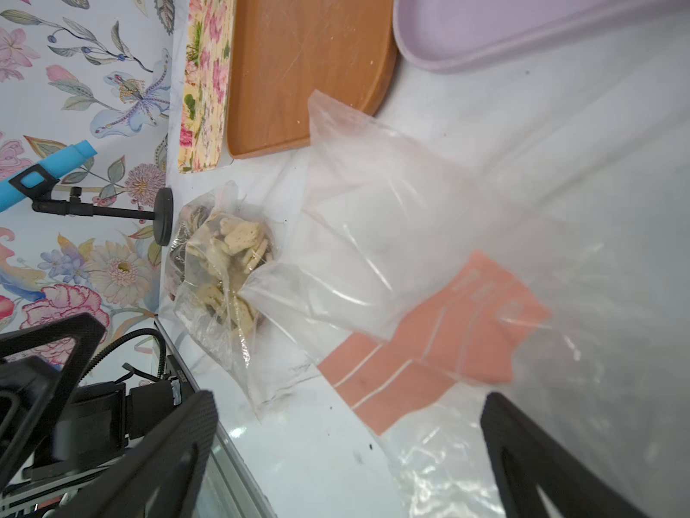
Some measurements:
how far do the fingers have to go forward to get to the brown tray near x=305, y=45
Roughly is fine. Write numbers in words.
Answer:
seven inches
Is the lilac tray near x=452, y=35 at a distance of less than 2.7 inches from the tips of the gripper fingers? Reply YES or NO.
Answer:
NO
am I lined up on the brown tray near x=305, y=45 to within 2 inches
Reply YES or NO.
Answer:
NO
